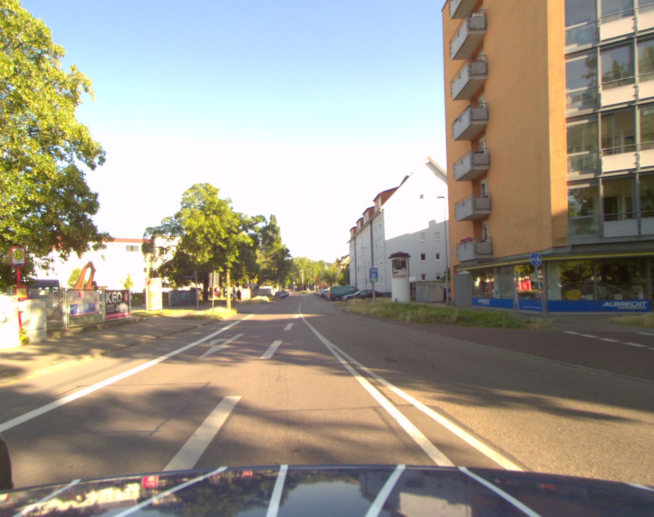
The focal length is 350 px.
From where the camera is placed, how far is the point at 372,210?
6104 cm

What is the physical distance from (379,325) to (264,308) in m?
17.9

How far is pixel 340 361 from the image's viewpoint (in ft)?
25.8

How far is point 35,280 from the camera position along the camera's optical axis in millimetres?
11980

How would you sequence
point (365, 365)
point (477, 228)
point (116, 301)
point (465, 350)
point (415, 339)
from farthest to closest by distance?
point (477, 228)
point (116, 301)
point (415, 339)
point (465, 350)
point (365, 365)

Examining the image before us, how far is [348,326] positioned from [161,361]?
8.93m

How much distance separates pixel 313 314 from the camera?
76.6 feet

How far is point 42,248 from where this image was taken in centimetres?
1139

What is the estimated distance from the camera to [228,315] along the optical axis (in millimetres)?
23064

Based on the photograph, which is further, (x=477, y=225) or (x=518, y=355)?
(x=477, y=225)

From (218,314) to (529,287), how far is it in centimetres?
2107

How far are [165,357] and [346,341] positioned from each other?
5613 millimetres

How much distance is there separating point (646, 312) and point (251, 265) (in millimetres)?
33643

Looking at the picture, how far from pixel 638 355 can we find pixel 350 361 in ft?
22.8

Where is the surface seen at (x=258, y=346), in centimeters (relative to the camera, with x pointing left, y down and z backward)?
(223, 277, -1045)

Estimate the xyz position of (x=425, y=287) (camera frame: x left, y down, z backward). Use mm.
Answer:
(-8896, 2909, -33900)

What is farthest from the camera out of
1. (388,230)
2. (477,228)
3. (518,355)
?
(388,230)

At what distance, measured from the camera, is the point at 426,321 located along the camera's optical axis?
15.5m

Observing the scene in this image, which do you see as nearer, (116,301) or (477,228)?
(116,301)

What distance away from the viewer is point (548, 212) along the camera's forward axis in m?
17.5

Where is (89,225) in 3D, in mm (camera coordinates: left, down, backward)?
(10363, -1439, -14025)

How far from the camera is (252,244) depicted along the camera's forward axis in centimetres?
2371
